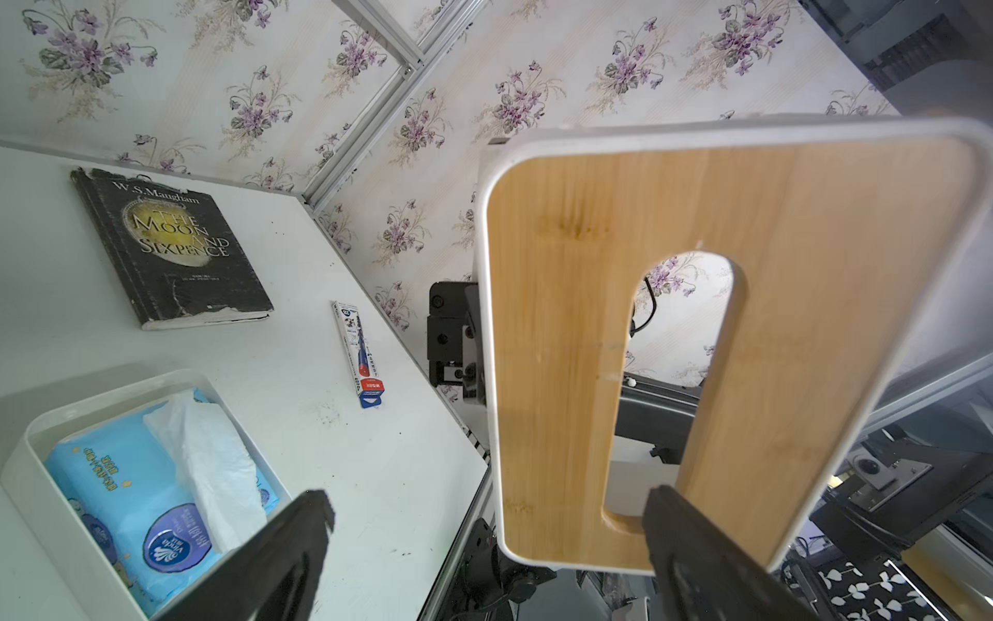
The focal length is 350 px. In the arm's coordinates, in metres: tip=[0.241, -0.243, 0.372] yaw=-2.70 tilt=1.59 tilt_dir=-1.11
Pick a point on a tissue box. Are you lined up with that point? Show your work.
Tissue box: pixel (77, 557)
Spot straight below the gripper: below the picture
Gap right in the picture ≈ -0.075 m
Gap up in the picture ≈ 0.087 m
Picture right, in the arm's axes = (cos(yaw), sin(yaw)) = (cos(-2.70), sin(-2.70)) = (-0.904, -0.427)
Picture up, in the arm's axes = (-sin(yaw), cos(yaw)) = (0.427, -0.904)
Move = gap right · picture right + gap up · picture up = -0.075 · (-0.904, -0.427) + 0.087 · (0.427, -0.904) = (0.105, -0.047) m
Target = tip + move = (0.241, -0.243) + (0.105, -0.047) = (0.346, -0.290) m
Length of the move = √(0.105² + (-0.047)²) = 0.115 m
Lined up (within 0.02 m)? 0.115 ≥ 0.02, so no
